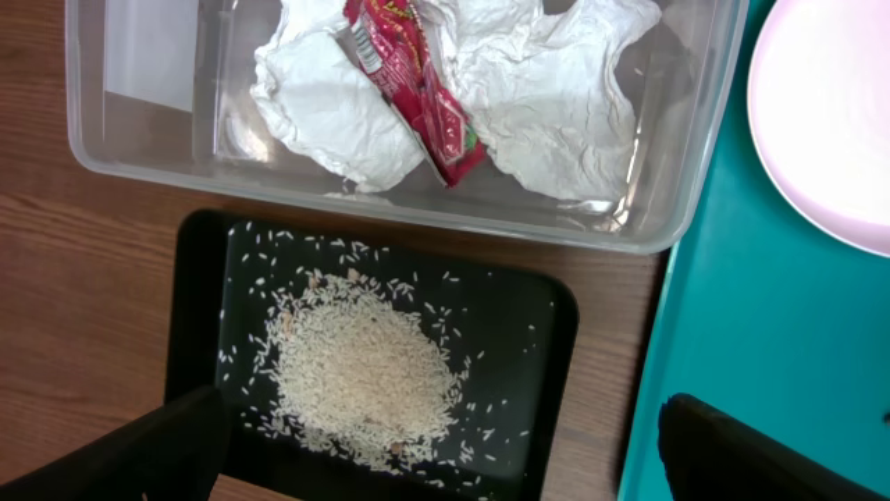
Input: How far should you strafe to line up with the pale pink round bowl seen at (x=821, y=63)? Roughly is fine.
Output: Estimate: 8 inches right.
